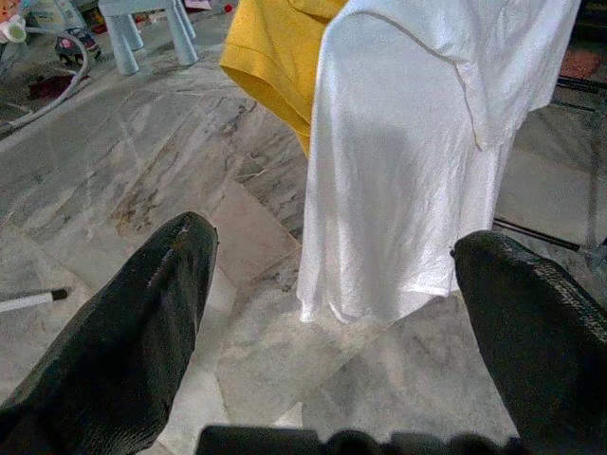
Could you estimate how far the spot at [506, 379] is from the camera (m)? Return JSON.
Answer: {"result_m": 0.082}
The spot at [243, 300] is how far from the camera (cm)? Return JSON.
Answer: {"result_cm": 91.5}
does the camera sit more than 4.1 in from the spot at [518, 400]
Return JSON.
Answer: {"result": false}
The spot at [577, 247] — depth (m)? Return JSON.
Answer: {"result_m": 0.938}
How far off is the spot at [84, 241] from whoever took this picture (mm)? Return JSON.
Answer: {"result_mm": 1043}
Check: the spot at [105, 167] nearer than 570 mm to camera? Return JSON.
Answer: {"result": false}
